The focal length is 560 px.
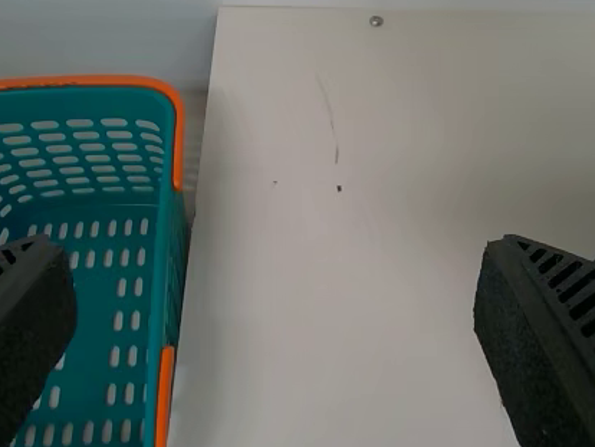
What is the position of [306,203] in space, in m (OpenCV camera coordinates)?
(0.009, -0.018, 0.499)

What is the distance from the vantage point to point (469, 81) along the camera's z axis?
1.812 ft

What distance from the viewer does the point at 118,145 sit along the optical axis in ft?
1.889

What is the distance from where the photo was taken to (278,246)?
1.583 ft

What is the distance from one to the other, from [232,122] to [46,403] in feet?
1.052

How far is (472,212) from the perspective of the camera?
49.2cm

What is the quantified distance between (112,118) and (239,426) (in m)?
0.309

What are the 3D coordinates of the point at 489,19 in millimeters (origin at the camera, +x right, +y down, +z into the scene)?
(206, -219, 585)

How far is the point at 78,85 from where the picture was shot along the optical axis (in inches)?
19.90

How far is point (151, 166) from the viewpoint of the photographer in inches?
23.45

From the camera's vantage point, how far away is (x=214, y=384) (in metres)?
0.436

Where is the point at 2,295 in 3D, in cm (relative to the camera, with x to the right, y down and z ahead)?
(-4.8, 1.2, 9.3)

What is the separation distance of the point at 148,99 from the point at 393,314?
0.935ft

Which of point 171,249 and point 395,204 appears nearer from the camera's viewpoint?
point 171,249

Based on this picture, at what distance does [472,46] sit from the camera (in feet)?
1.872

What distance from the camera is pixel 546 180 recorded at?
0.504m

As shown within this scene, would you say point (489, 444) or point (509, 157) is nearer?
point (489, 444)

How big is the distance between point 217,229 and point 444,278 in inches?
7.78

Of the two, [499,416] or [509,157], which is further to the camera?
[509,157]

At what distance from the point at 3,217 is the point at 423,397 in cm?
47.4

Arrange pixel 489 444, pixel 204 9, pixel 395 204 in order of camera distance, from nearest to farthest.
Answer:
pixel 489 444 → pixel 395 204 → pixel 204 9

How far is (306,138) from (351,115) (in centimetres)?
5.0

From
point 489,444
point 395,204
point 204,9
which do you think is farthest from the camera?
point 204,9
